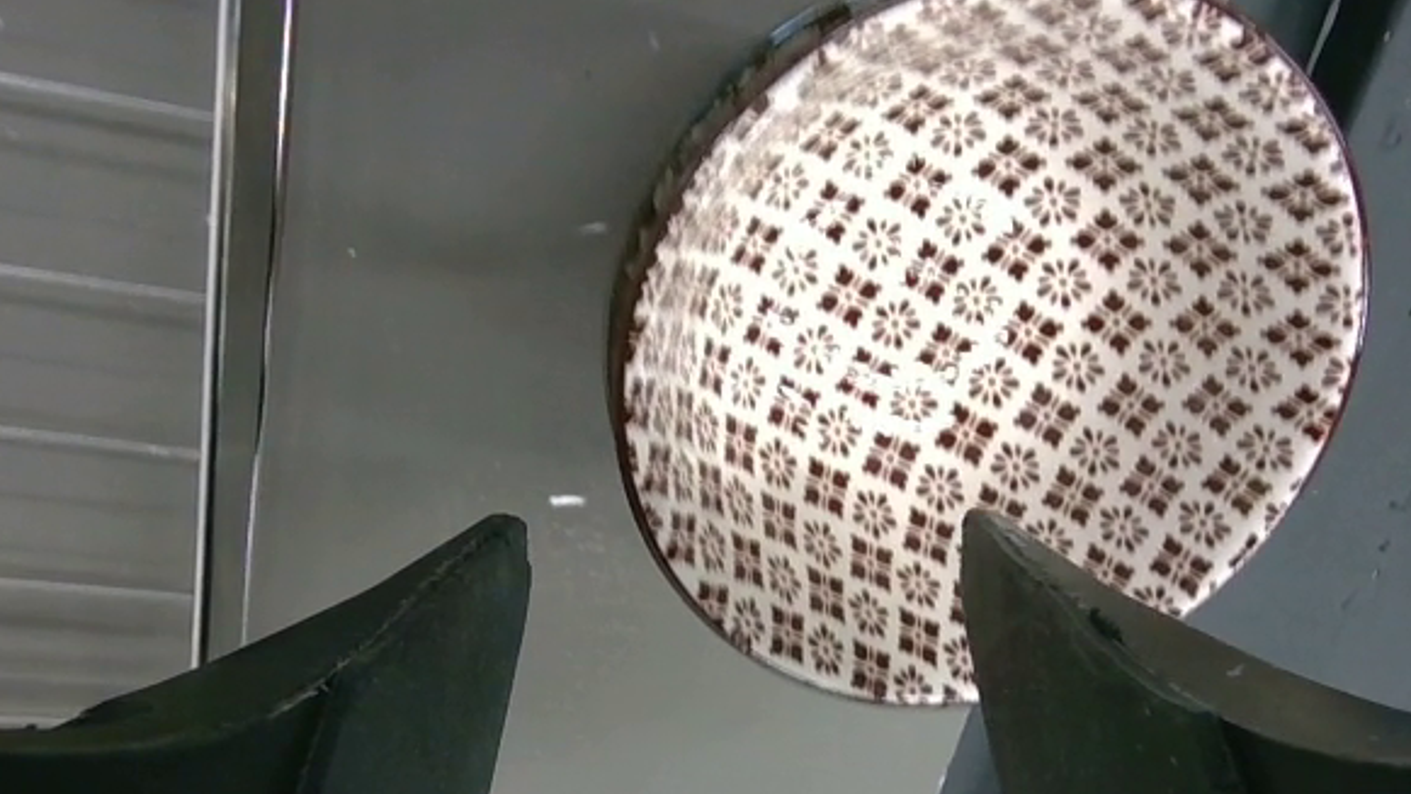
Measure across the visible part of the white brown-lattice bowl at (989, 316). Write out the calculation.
Actual size ≈ 11.5 cm
Edges: (612, 354), (1367, 320)
Size in the image = √((1367 − 612)² + (354 − 320)²) = 756 px
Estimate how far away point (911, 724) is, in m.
0.257
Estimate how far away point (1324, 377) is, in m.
0.151
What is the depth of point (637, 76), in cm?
18.3
